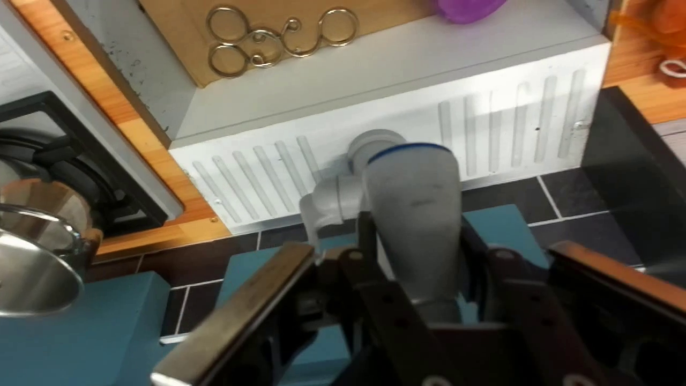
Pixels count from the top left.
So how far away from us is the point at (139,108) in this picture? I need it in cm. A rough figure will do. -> I'd estimate 30 cm.
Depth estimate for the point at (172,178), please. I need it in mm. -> Depth: 346 mm.
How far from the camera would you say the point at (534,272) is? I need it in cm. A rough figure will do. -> About 12 cm.
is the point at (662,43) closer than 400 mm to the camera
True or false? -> true
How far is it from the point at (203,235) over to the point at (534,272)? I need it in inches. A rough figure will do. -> Just about 14 in.
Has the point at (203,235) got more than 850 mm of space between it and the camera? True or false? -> false
